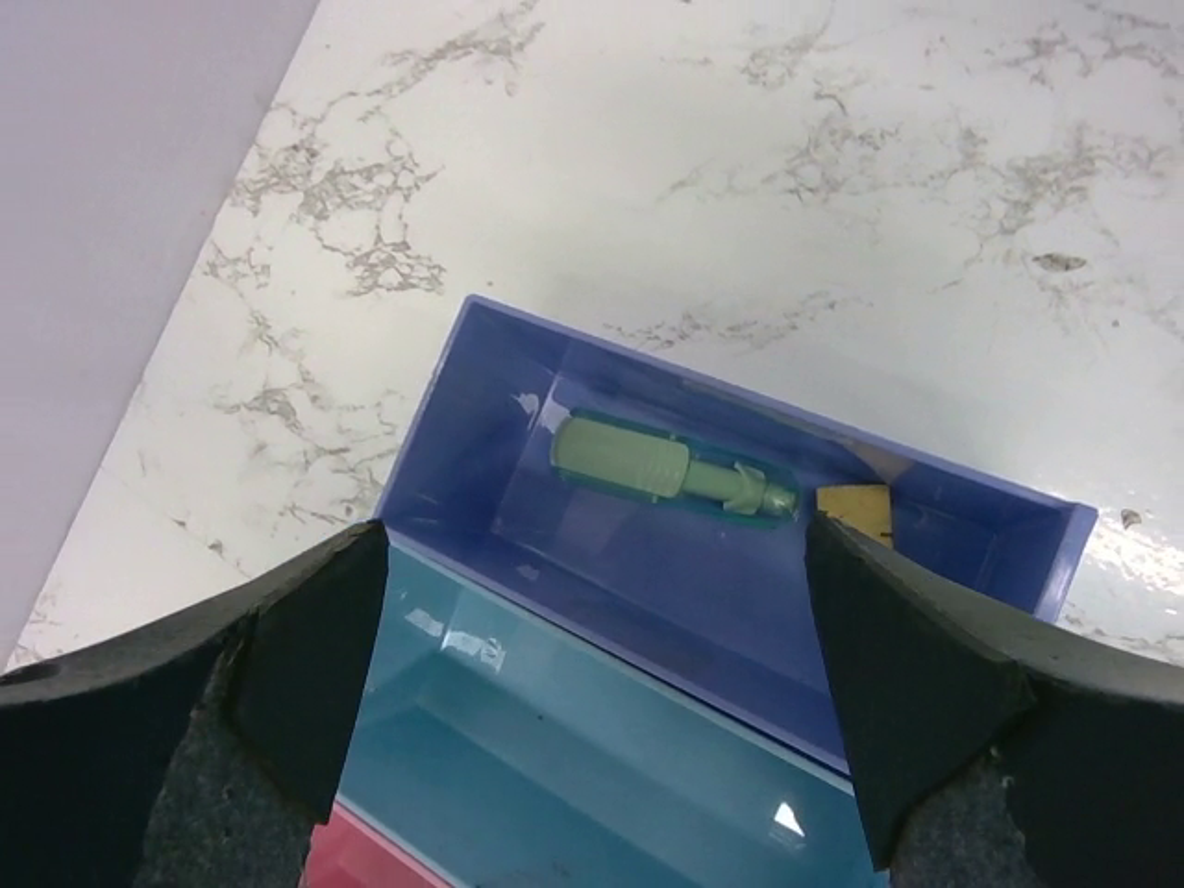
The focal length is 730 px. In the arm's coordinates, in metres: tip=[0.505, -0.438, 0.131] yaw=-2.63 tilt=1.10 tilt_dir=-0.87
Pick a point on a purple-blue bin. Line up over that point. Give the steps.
Purple-blue bin: at (696, 596)
Spot straight below the gripper: (712, 555)
Offset right in the picture ≈ -0.006 m
Offset up in the picture ≈ -0.014 m
Picture right, in the arm's axes = (cos(yaw), sin(yaw)) = (cos(-2.63), sin(-2.63)) = (-0.872, -0.490)
Picture up, in the arm's axes = (-sin(yaw), cos(yaw)) = (0.490, -0.872)
Move = offset right · picture right + offset up · picture up = -0.006 · (-0.872, -0.490) + (-0.014) · (0.490, -0.872) = (-0.002, 0.015) m
Goal = tip + move = (0.505, -0.438) + (-0.002, 0.015) = (0.503, -0.423) m
Length of the move = √((-0.002)² + 0.015²) = 0.015 m
Lined up before the move (within 0.02 m)? 0.015 < 0.02, so yes
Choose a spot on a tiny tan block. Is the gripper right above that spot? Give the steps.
Tiny tan block: at (861, 507)
Spot straight below the gripper: (712, 555)
Offset right in the picture ≈ 0.049 m
Offset up in the picture ≈ 0.012 m
Picture right, in the arm's axes = (cos(yaw), sin(yaw)) = (cos(-2.63), sin(-2.63)) = (-0.872, -0.490)
Picture up, in the arm's axes = (-sin(yaw), cos(yaw)) = (0.490, -0.872)
Move = offset right · picture right + offset up · picture up = 0.049 · (-0.872, -0.490) + 0.012 · (0.490, -0.872) = (-0.037, -0.034) m
Goal = tip + move = (0.505, -0.438) + (-0.037, -0.034) = (0.468, -0.472) m
Length of the move = √((-0.037)² + (-0.034)²) = 0.050 m
Lined up (within 0.02 m)? 0.050 ≥ 0.02, so no
